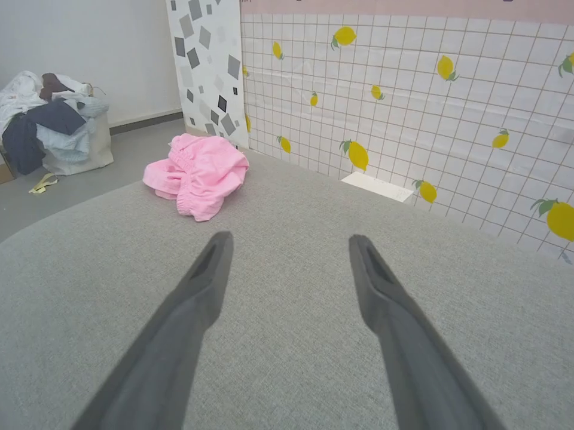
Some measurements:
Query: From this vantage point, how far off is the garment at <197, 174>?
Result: Roughly 42.5 cm.
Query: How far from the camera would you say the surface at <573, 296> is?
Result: Roughly 30.9 cm.
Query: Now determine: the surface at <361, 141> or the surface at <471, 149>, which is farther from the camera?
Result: The surface at <361, 141>.
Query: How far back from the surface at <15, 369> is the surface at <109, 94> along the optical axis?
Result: Roughly 150.1 cm.
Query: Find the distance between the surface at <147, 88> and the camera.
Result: Roughly 190.3 cm.
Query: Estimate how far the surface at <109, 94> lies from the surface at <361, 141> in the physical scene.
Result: Roughly 160.5 cm.
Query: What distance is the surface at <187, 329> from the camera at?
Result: Roughly 7.3 cm.
